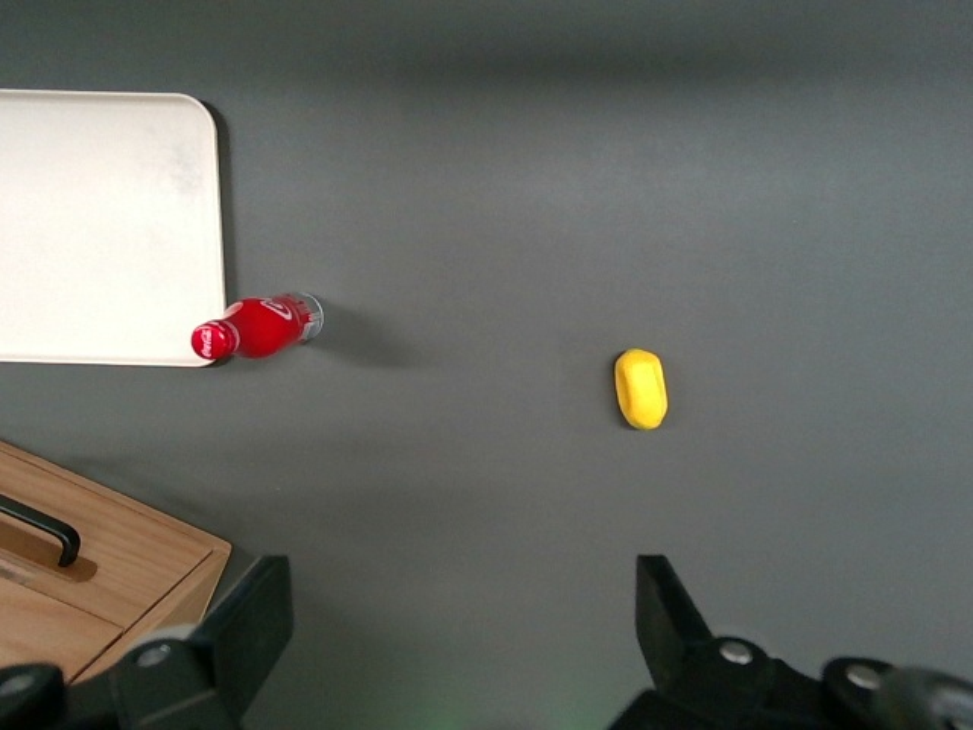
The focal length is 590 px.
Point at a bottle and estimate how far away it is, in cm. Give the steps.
Position in the image: (254, 327)
Endpoints: (253, 299), (261, 356)
Apparent size = √((261 − 253)² + (356 − 299)²) = 58 px
Physical size ≈ 4.9 cm
Depth = focal length × physical size / apparent size = 590 × 4.9 / 58 = 49.8 cm
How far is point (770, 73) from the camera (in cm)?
56.0
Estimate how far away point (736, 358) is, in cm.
60.7
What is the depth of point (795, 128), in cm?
56.8
